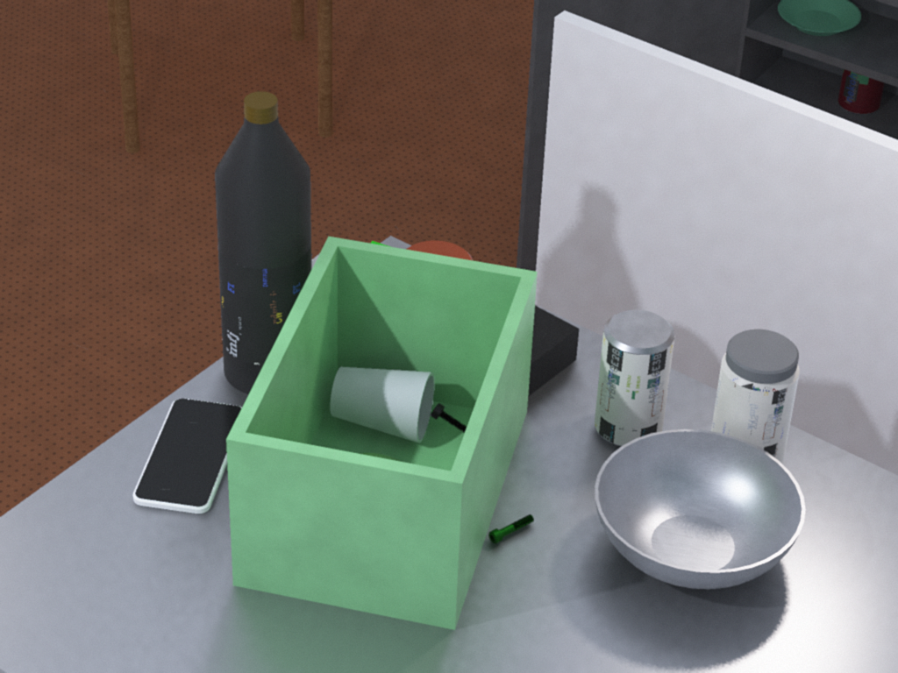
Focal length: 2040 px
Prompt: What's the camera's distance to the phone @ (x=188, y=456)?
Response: 6.2 feet

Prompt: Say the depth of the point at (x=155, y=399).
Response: 11.1 feet

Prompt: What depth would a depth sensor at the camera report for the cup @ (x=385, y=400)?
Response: 6.2 feet

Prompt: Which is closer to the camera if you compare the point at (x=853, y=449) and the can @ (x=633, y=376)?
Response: the can @ (x=633, y=376)

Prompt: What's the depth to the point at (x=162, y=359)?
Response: 11.4 feet

